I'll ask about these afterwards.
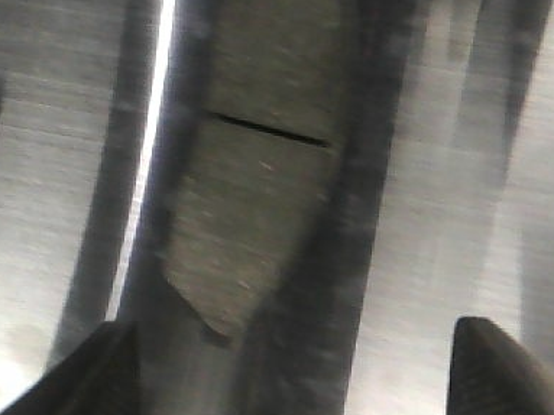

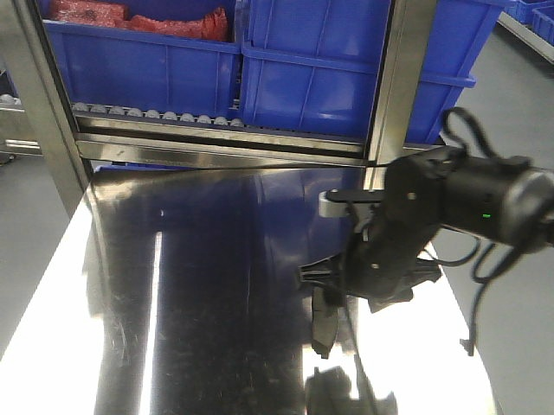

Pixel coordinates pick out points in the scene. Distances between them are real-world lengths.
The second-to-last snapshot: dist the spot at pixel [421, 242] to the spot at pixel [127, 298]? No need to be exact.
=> Approximately 3 inches.
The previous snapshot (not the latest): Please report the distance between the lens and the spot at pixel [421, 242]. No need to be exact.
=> Approximately 7 inches.
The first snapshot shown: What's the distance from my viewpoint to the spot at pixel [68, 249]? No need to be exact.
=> Approximately 8 inches.
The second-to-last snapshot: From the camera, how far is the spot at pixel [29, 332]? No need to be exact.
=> Approximately 8 inches.
